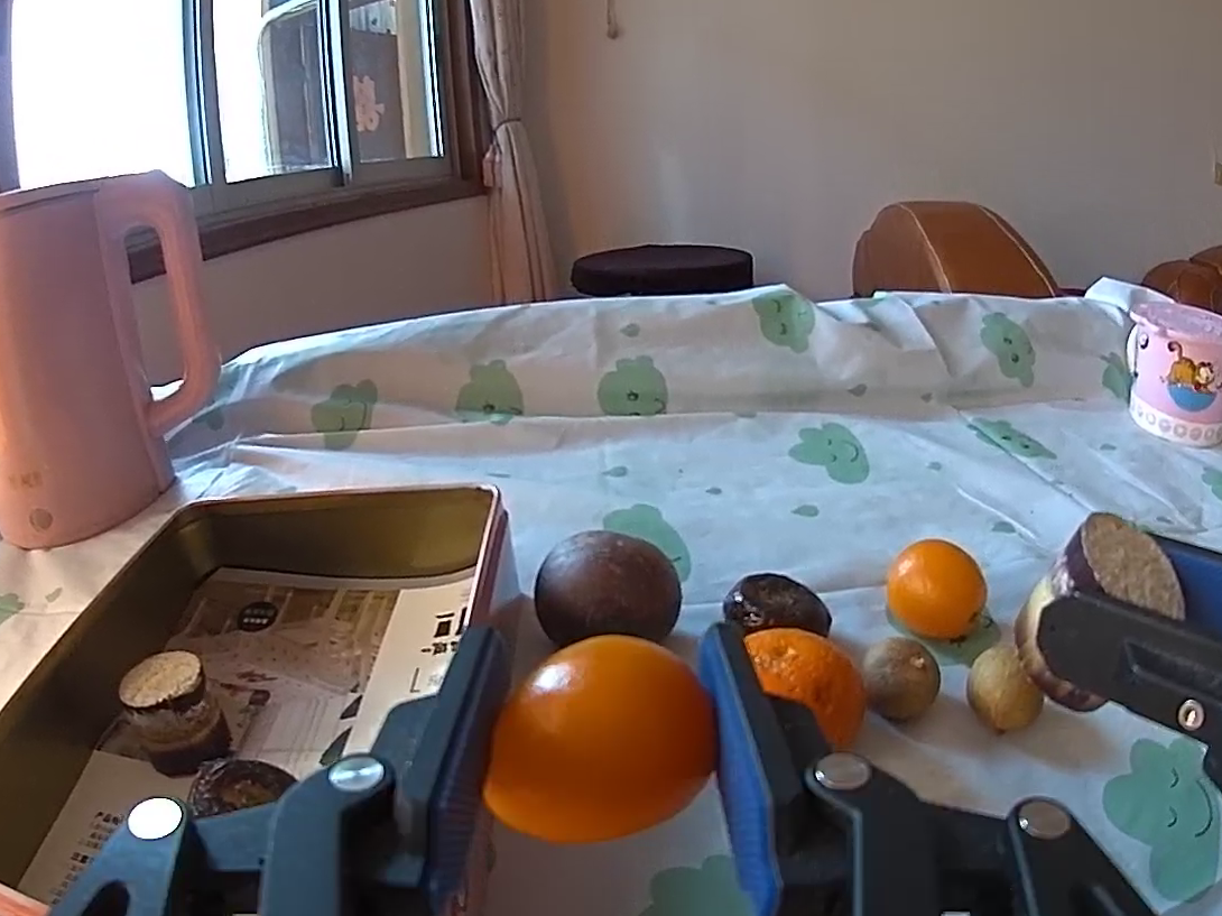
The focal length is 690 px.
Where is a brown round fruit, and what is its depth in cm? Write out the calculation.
Location: (608, 590)
Opposite edges: (533, 591), (680, 583)
Apparent span = sqrt((680 - 533)^2 + (591 - 583)^2) = 147 px
Physical span: about 4.8 cm
Depth = focal length * physical span / apparent span = 690 * 4.8 / 147 = 22.5 cm
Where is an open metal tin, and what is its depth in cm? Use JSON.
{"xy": [349, 515], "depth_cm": 26.9}
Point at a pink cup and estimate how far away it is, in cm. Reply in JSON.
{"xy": [1179, 381], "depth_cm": 34.5}
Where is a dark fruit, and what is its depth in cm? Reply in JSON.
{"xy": [776, 602], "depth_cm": 22.3}
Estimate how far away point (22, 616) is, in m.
0.258
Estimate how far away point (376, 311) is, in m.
1.792
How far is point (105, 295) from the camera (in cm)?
32.6
